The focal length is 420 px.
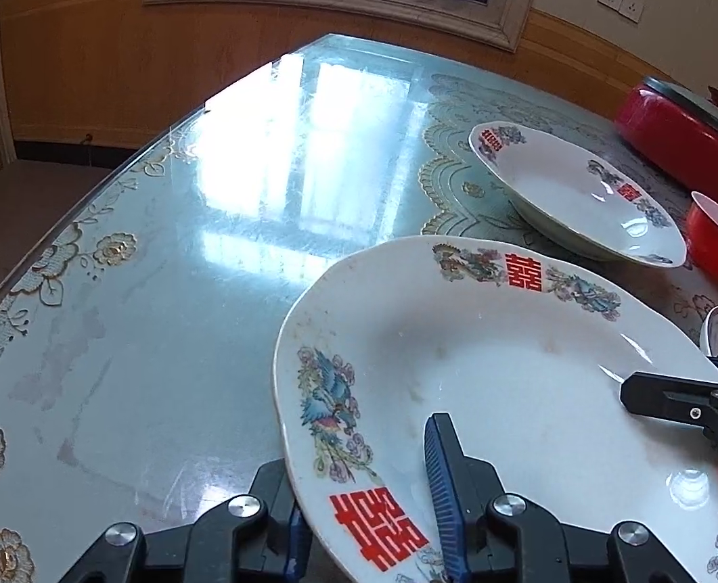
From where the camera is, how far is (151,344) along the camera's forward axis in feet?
0.542

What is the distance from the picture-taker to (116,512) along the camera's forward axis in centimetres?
11.1

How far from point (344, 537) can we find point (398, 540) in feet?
0.049

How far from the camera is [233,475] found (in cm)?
13.2

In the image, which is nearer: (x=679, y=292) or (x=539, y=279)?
(x=539, y=279)

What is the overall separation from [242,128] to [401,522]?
1.097 feet

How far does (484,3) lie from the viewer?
3.651 ft

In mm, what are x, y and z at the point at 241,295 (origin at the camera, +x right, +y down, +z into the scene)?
(-57, 1, 195)

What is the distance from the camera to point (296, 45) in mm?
1307

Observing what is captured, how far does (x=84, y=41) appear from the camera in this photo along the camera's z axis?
1.297 meters

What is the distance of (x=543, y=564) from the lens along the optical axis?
0.056 m

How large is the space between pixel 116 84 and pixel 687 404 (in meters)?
2.038

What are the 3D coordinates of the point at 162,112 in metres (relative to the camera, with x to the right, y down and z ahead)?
(-0.847, -0.780, 1.533)

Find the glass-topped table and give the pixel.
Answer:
[141, 318]

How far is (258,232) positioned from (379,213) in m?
0.080

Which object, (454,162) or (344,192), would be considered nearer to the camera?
(344,192)

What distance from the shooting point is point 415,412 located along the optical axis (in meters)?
0.138

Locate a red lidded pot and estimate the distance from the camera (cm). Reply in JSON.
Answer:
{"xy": [696, 136], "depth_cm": 47.6}

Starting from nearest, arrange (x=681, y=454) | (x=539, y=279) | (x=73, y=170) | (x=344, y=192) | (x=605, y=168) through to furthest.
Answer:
(x=681, y=454)
(x=539, y=279)
(x=344, y=192)
(x=605, y=168)
(x=73, y=170)
